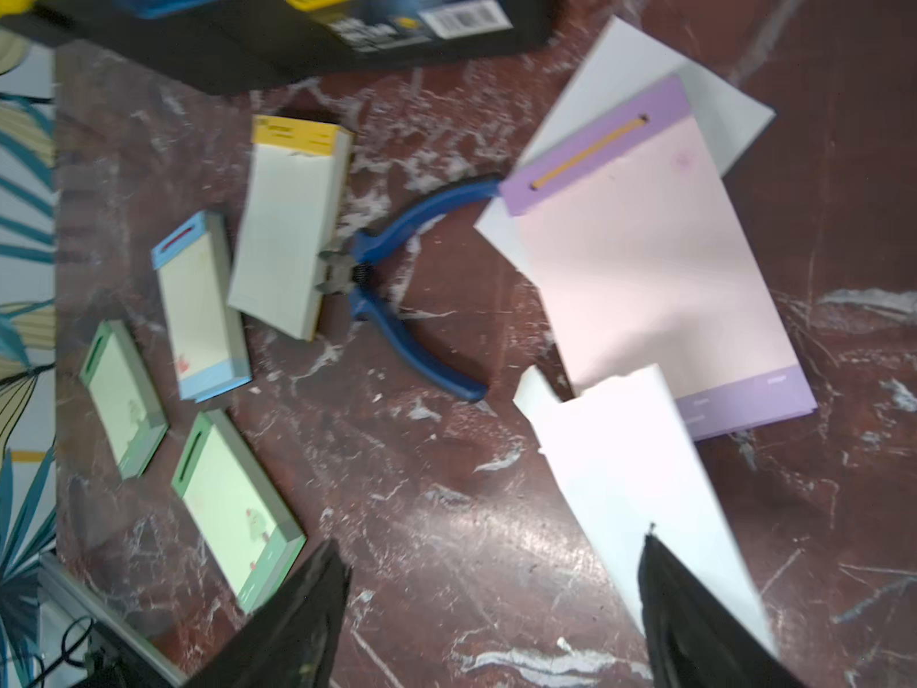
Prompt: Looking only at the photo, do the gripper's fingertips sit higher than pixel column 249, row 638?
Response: yes

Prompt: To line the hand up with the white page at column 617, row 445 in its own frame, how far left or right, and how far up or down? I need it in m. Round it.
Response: right by 0.06m, down by 0.03m

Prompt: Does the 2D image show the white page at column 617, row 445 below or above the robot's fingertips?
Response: above

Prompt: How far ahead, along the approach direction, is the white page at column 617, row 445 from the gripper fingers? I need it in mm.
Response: about 78mm

